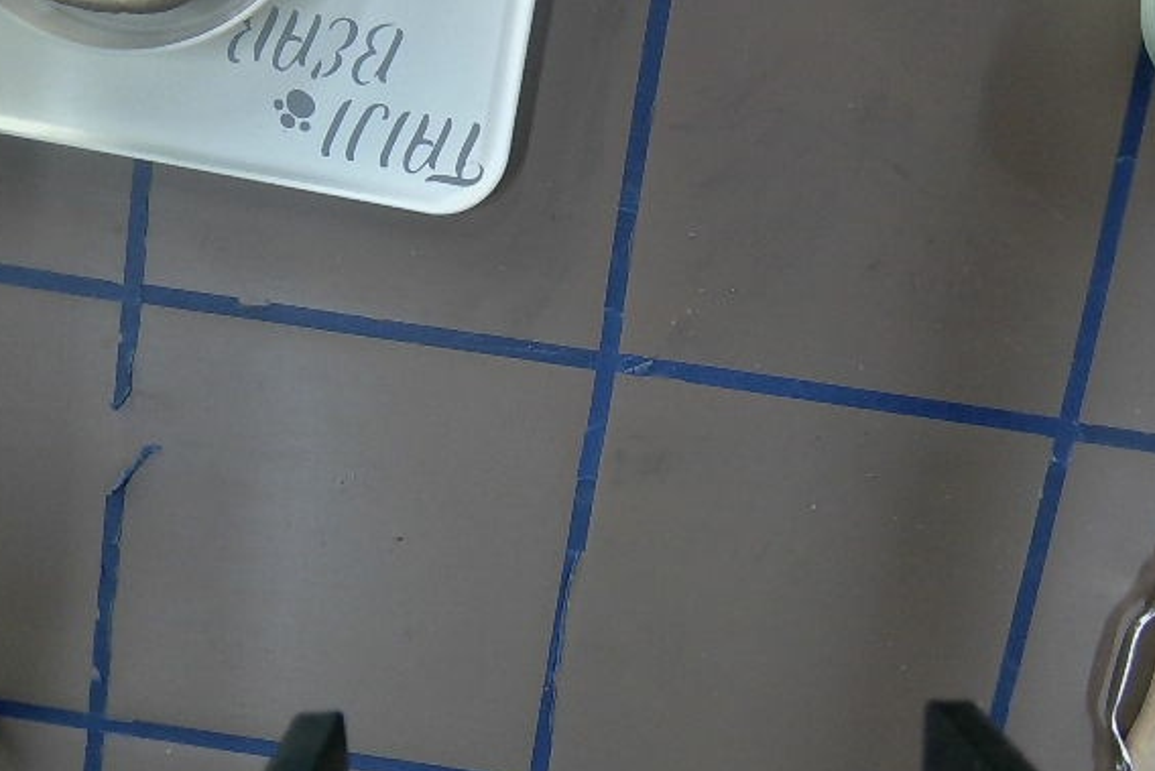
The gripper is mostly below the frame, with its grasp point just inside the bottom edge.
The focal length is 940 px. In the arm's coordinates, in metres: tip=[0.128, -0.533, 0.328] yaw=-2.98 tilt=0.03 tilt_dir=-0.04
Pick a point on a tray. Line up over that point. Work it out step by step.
Tray: pixel (367, 86)
Spot straight below the gripper: (603, 444)
Error right in the image ≈ -0.115 m
Error up in the image ≈ 0.181 m
Image right, in the arm's axes = (cos(yaw), sin(yaw)) = (cos(-2.98), sin(-2.98)) = (-0.987, -0.161)
Image up, in the arm's axes = (-sin(yaw), cos(yaw)) = (0.161, -0.987)
Move = error right · image right + error up · image up = -0.115 · (-0.987, -0.161) + 0.181 · (0.161, -0.987) = (0.143, -0.160) m
Target = tip + move = (0.128, -0.533) + (0.143, -0.160) = (0.271, -0.693) m
Distance to move = √(0.143² + (-0.160)²) = 0.215 m
Lined up before moving (within 0.02 m)? 0.215 ≥ 0.02, so no
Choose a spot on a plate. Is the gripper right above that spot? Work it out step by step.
Plate: pixel (210, 21)
Spot straight below the gripper: (603, 444)
Error right in the image ≈ -0.191 m
Error up in the image ≈ 0.214 m
Image right, in the arm's axes = (cos(yaw), sin(yaw)) = (cos(-2.98), sin(-2.98)) = (-0.987, -0.161)
Image up, in the arm's axes = (-sin(yaw), cos(yaw)) = (0.161, -0.987)
Move = error right · image right + error up · image up = -0.191 · (-0.987, -0.161) + 0.214 · (0.161, -0.987) = (0.223, -0.180) m
Target = tip + move = (0.128, -0.533) + (0.223, -0.180) = (0.351, -0.713) m
Distance to move = √(0.223² + (-0.180)²) = 0.287 m
Lined up (within 0.02 m)? 0.287 ≥ 0.02, so no
